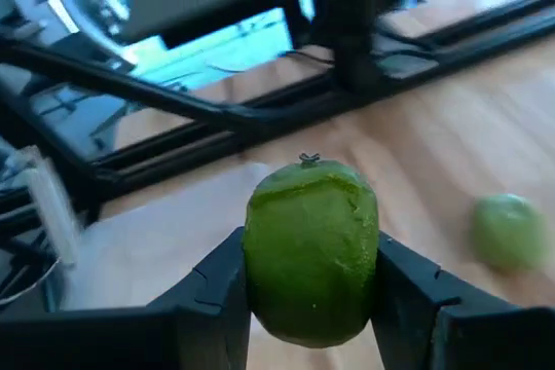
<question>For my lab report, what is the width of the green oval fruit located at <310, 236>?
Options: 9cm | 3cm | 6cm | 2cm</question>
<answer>3cm</answer>
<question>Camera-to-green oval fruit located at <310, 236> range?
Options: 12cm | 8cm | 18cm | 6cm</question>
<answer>8cm</answer>
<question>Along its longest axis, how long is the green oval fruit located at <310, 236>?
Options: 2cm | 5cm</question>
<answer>5cm</answer>
